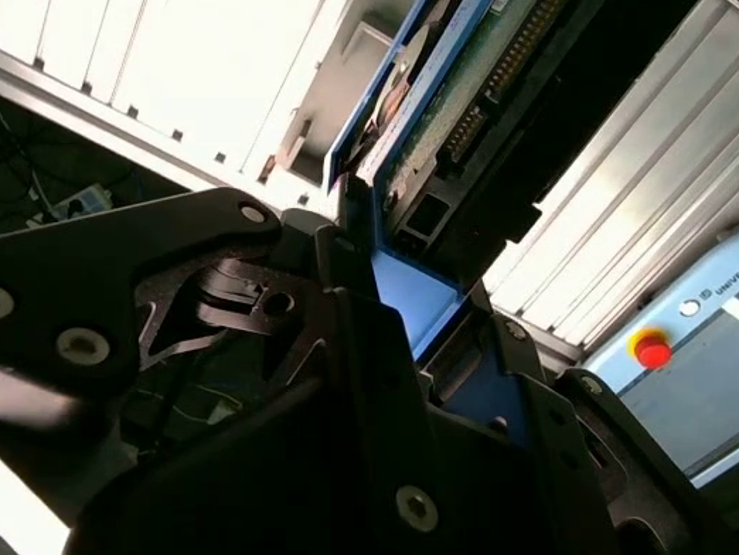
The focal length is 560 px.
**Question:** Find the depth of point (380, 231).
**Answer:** 13.7 cm

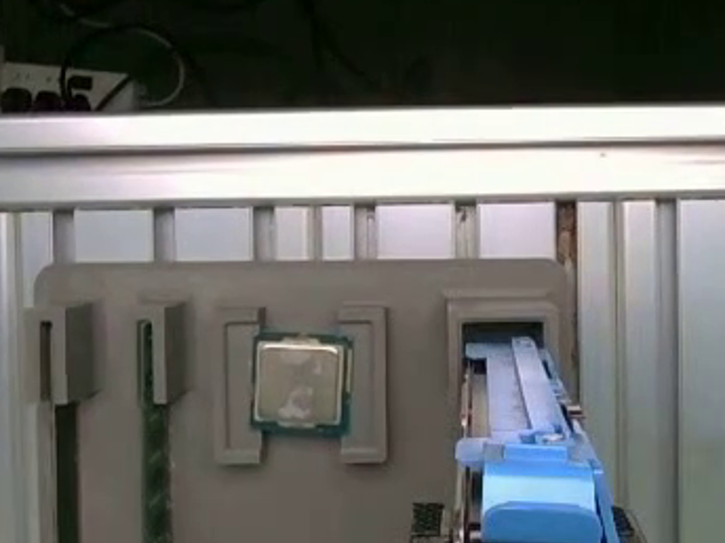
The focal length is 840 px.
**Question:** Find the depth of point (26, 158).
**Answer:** 34.8 cm

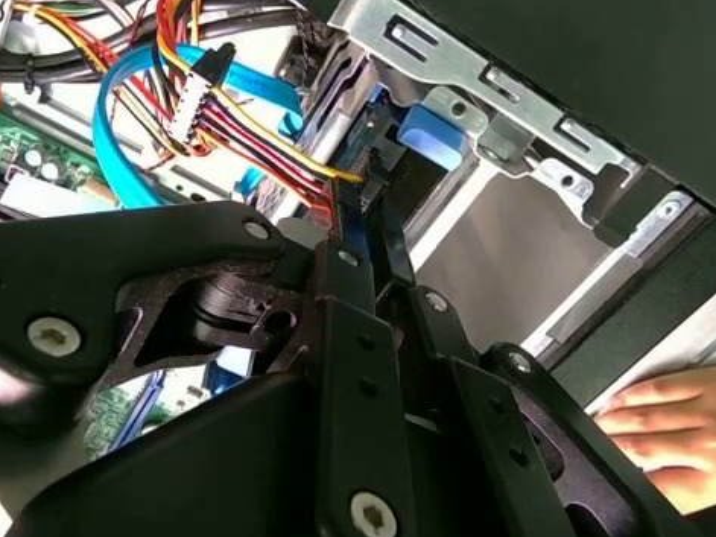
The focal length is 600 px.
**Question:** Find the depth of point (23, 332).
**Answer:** 6.6 cm

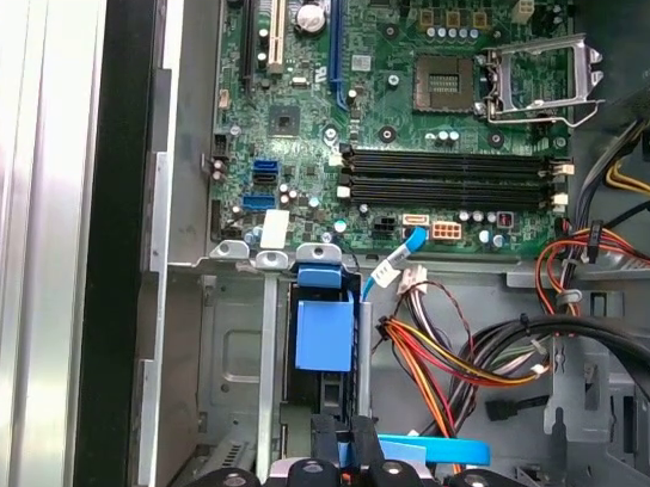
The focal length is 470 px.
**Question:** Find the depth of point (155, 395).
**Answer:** 16.5 cm

